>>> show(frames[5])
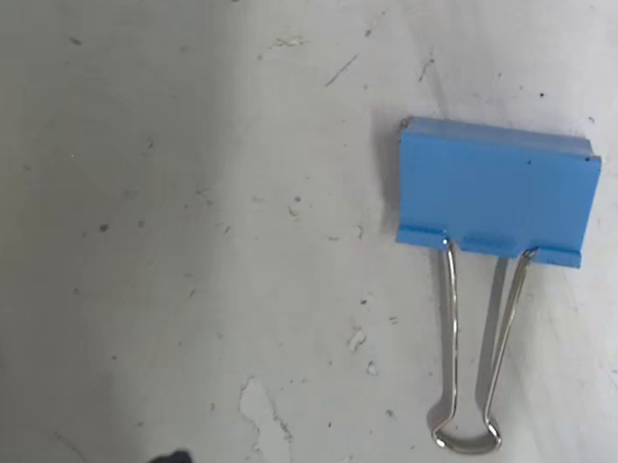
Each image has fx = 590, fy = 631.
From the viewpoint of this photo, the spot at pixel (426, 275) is 177 mm away.
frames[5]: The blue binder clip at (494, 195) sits 145 mm from the camera.
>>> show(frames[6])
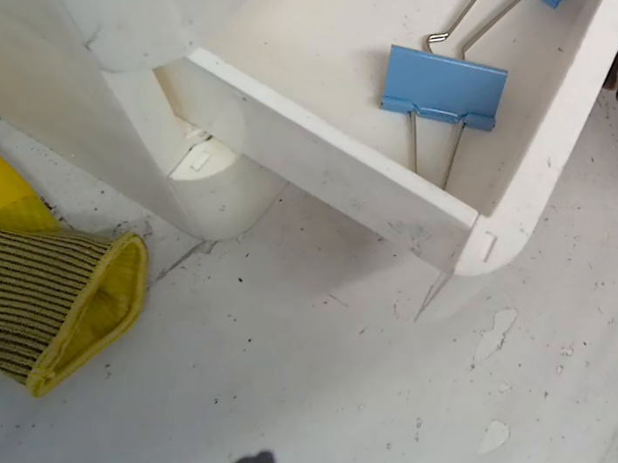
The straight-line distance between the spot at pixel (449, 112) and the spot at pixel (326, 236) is 110 mm.
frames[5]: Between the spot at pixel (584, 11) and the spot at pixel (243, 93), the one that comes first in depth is the spot at pixel (584, 11).
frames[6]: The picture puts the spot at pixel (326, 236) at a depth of 335 mm.
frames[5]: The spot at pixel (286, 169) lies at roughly 182 mm from the camera.
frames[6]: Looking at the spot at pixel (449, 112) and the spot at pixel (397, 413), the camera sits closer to the spot at pixel (449, 112).
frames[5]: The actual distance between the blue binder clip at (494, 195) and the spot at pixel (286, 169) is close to 64 mm.
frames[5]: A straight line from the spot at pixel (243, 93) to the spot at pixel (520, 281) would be 95 mm long.
